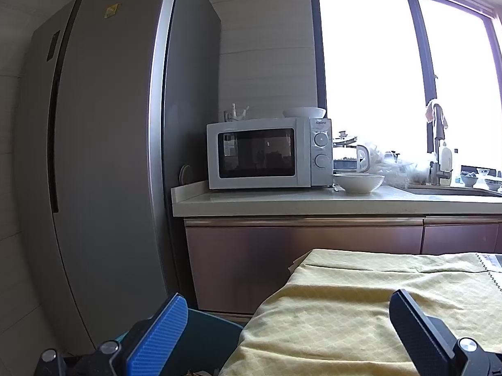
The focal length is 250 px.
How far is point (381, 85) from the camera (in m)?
1.21
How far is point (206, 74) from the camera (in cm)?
93.8
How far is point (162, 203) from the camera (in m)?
0.66
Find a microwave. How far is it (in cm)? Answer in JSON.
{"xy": [288, 151], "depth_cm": 83.5}
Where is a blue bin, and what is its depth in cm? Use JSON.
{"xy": [208, 339], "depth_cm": 38.3}
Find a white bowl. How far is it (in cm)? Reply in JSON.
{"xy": [354, 182], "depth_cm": 80.8}
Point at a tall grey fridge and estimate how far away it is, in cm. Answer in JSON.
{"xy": [118, 103], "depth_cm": 54.0}
